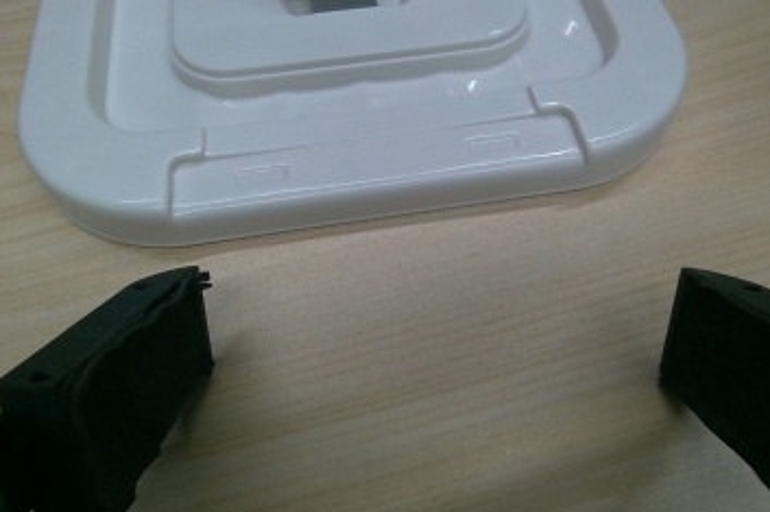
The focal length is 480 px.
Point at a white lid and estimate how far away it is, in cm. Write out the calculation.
Position in the image: (356, 120)
Opposite edges: (18, 123), (668, 123)
Apparent size = 668 − 18 = 650 px
Actual size ≈ 15.7 cm
Distance = focal length × actual size / apparent size = 480 × 15.7 / 650 = 11.6 cm
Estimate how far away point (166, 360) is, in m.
0.073
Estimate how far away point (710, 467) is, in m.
0.091
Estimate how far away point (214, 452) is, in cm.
9.3
